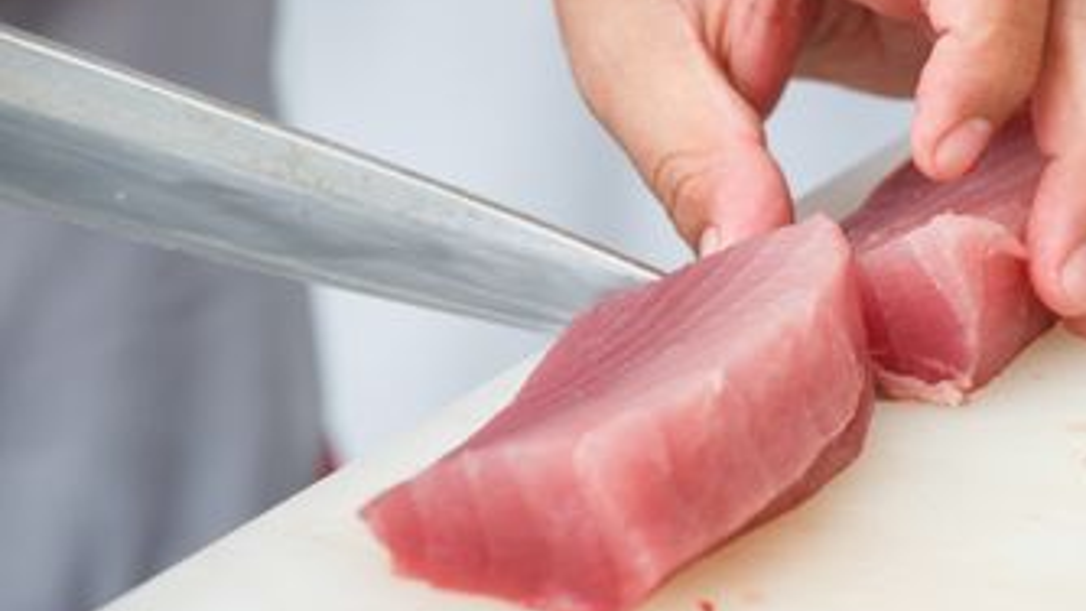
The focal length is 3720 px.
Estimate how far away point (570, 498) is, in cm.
63.3
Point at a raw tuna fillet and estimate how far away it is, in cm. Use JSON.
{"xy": [648, 433], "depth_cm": 63.8}
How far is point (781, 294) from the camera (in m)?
0.667
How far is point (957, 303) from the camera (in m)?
0.687
